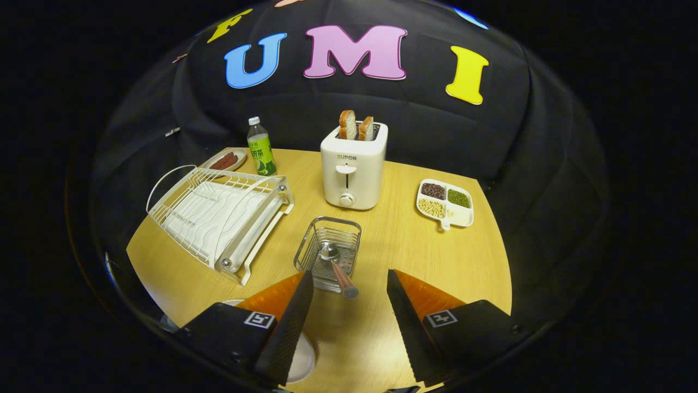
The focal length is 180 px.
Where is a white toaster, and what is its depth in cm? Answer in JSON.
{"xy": [352, 157], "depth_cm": 29.4}
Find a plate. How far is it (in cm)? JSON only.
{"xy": [238, 152], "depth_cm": 58.6}
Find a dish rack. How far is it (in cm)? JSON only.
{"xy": [219, 212], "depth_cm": 35.0}
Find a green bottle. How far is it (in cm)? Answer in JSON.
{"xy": [258, 135], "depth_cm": 37.7}
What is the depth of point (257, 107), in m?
0.55
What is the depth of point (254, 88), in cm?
47.5
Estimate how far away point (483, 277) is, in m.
0.25
